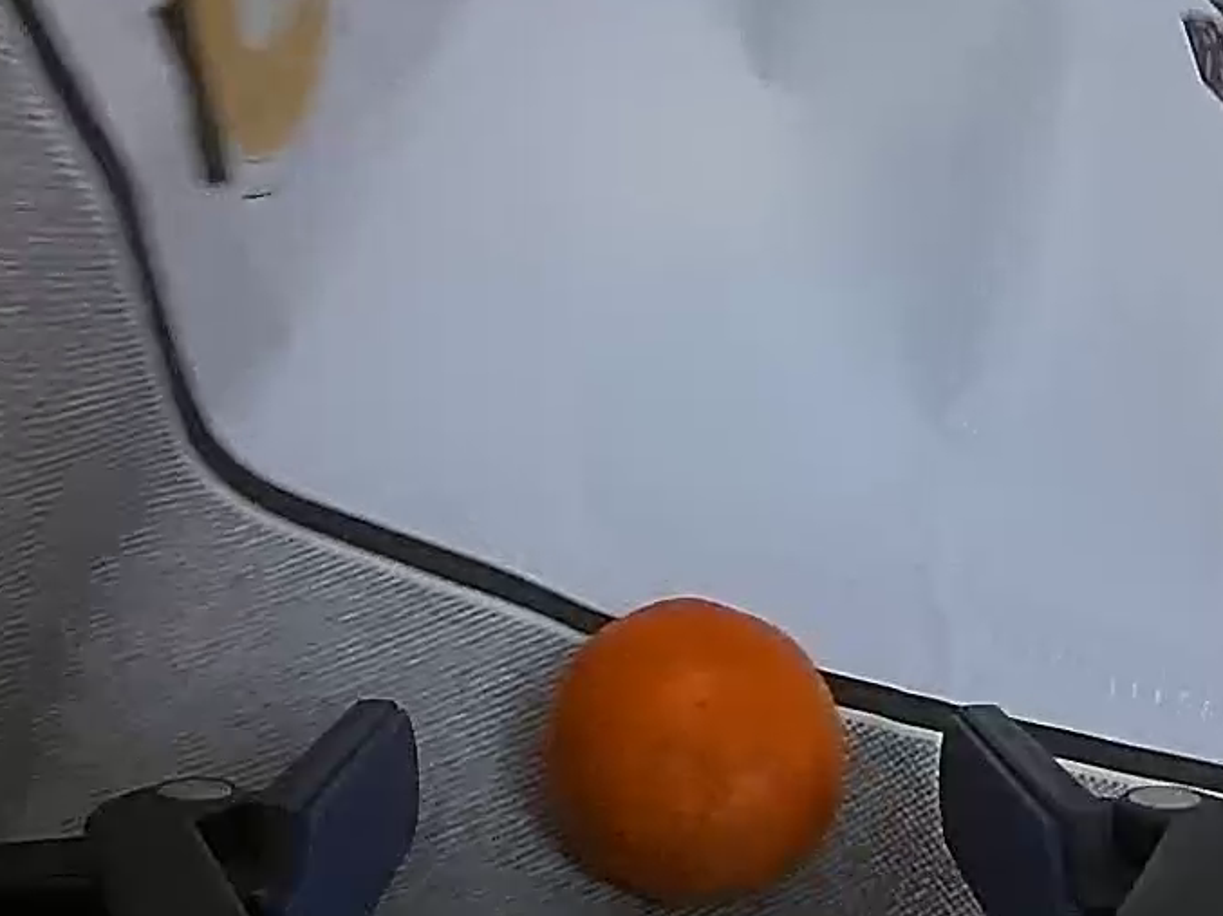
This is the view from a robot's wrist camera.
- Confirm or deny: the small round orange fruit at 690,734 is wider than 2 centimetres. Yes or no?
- yes
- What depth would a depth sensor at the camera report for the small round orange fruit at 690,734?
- 15.5 centimetres
